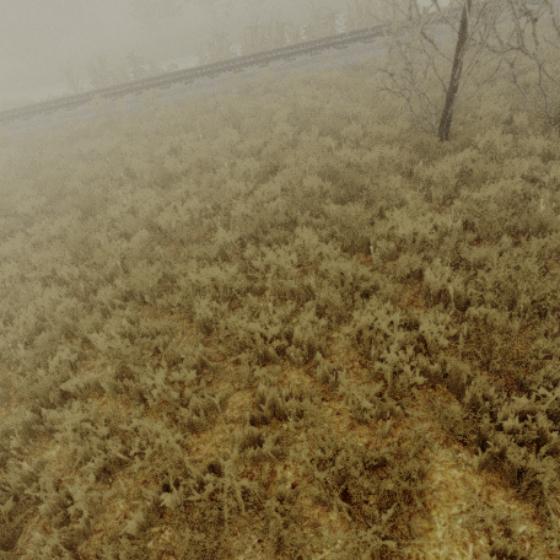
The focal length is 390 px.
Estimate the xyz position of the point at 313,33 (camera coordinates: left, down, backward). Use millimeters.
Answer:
(-1528, -12142, -20988)

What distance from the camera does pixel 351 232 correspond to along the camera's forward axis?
6.05 metres

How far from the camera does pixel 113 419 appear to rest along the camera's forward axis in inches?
162

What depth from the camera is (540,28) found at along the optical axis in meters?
14.2

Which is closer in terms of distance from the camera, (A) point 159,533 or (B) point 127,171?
(A) point 159,533

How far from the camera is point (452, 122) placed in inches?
360

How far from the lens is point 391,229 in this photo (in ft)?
20.0

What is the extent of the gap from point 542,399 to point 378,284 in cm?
216

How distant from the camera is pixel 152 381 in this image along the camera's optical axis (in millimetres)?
3891

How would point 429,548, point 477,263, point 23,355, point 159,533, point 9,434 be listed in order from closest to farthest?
point 429,548, point 159,533, point 9,434, point 23,355, point 477,263

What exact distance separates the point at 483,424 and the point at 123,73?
21.6 metres

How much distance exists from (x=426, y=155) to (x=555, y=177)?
2.21 meters

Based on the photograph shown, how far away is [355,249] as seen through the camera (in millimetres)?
6144

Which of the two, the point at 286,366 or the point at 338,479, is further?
the point at 286,366

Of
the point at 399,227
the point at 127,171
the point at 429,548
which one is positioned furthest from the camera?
the point at 127,171

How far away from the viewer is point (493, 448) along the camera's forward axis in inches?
129

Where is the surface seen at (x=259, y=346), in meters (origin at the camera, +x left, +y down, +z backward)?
(0.25, 0.79, -4.55)

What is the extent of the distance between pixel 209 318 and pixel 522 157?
5929 mm

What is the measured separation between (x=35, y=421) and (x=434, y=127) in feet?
27.8

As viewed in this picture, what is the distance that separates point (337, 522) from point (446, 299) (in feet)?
9.63

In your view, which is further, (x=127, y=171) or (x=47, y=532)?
(x=127, y=171)

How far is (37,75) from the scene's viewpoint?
29969mm

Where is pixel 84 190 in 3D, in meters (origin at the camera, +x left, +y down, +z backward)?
(4.85, -2.18, -9.43)
